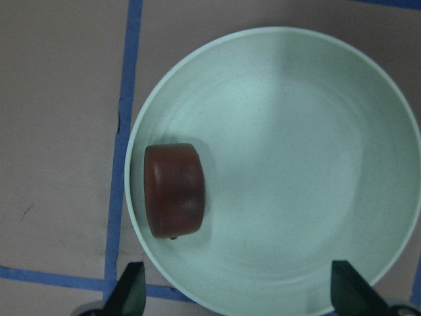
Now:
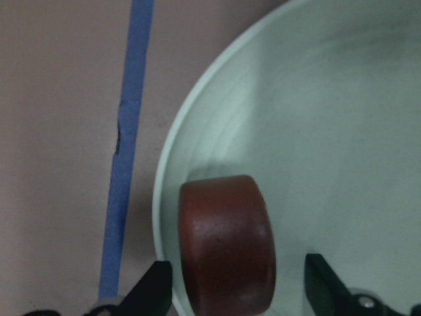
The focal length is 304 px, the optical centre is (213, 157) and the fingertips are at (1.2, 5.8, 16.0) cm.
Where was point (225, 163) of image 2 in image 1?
[175, 136]
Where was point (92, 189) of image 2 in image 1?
[102, 157]
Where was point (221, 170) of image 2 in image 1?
[172, 140]
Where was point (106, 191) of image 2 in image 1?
[112, 158]
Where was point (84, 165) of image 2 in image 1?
[97, 141]
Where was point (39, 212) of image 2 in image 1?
[67, 175]
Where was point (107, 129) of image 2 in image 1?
[111, 116]
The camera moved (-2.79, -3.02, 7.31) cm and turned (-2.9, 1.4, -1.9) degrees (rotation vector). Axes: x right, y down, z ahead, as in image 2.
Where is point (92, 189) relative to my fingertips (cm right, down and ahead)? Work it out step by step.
In image 1: (102, 157)
Lens distortion: small
With the camera's turn undone = (102, 157) rotated by (2.9, -1.4, 1.9) degrees = (94, 138)
Disparity in y = 138 - 189 = -51 px
Pixels from centre = 138 - 157 = -19 px
Depth = (focal length * move down - pixels from centre * move ahead) / disparity = (304 * (-3.02) - (-19) * 7.31) / (-51) = (-918.08 - (-138.89)) / (-51) = -779.19 / (-51) = 15.3 cm
Right of the camera = (x - centre x) * depth / focal length = (92 - 213) * 15.3 / 304 = -6.1 cm
Down from the camera = (y - centre y) * depth / focal length = (189 - 157) * 15.3 / 304 = 1.6 cm
From the fingertips = (right, down, depth) - fingertips = (-6.1, 1.6, 15.3) - (1.2, 5.8, 16.0) = (-7.3, -4.2, -0.7) cm
If I closed now, would that point be between the fingertips? no
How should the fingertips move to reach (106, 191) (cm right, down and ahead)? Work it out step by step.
In image 1: (112, 158)
Lens distortion: small
With the camera's turn undone = (112, 158) rotated by (2.9, -1.4, 1.9) degrees = (104, 139)
Disparity in y = 139 - 191 = -52 px
Pixels from centre = 139 - 157 = -18 px
Depth = (focal length * move down - pixels from centre * move ahead) / disparity = (304 * (-3.02) - (-18) * 7.31) / (-52) = (-918.08 - (-131.58)) / (-52) = -786.5 / (-52) = 15.1 cm
Right of the camera = (x - centre x) * depth / focal length = (106 - 213) * 15.1 / 304 = -5.3 cm
Down from the camera = (y - centre y) * depth / focal length = (191 - 157) * 15.1 / 304 = 1.7 cm
From the fingertips = (right, down, depth) - fingertips = (-5.3, 1.7, 15.1) - (1.2, 5.8, 16.0) = (-6.5, -4.1, -0.9) cm
If I closed now, would that point be between the fingertips? no
